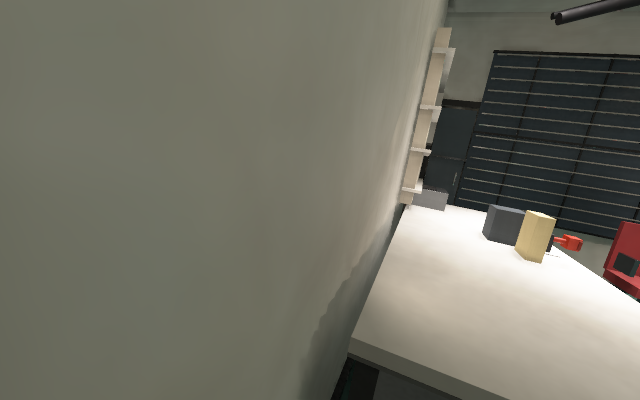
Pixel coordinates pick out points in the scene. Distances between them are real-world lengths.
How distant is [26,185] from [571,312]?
160.5 cm

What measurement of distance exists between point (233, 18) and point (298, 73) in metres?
0.138

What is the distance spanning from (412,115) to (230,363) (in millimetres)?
2393

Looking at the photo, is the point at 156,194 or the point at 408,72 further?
the point at 408,72

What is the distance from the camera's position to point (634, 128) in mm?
3531

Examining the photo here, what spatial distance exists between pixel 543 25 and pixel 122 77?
5.422 meters

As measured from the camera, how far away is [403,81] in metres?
1.361

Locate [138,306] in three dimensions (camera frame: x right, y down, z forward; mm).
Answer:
(-144, 85, 216)

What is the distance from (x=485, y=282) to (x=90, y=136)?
4.933 ft

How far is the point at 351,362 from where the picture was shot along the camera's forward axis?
66.30 inches

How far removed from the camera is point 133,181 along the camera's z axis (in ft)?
0.625

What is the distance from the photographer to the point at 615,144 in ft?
11.941

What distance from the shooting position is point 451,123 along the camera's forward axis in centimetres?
431.3

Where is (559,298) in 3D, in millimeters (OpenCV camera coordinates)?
(1085, 446, 1234)

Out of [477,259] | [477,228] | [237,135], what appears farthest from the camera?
[477,228]

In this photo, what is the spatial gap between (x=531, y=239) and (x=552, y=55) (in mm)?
3542

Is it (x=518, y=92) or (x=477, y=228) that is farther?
(x=518, y=92)

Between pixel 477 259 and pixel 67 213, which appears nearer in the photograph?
pixel 67 213

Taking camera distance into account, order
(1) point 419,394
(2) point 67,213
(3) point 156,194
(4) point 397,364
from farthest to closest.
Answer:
1. (1) point 419,394
2. (4) point 397,364
3. (3) point 156,194
4. (2) point 67,213

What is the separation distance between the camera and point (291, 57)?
346 mm

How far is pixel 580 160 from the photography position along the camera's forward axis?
3792mm

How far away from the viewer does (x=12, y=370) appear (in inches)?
5.91

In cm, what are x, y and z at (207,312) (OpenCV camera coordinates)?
(-12.4, 12.4, 30.0)
